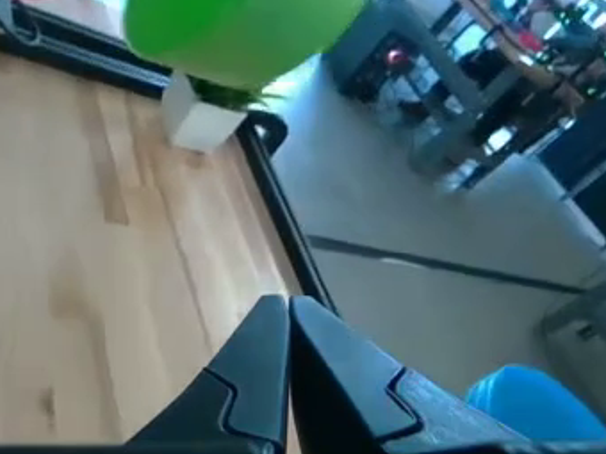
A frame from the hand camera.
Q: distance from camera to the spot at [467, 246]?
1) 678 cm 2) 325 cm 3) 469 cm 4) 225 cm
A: 2
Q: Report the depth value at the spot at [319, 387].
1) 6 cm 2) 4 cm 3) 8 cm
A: 3
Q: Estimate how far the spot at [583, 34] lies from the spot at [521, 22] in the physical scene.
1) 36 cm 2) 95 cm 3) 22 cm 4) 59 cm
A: 1
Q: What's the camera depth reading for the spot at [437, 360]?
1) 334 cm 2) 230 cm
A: 2
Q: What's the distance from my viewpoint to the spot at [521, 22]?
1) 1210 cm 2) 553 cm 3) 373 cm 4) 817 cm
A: 3
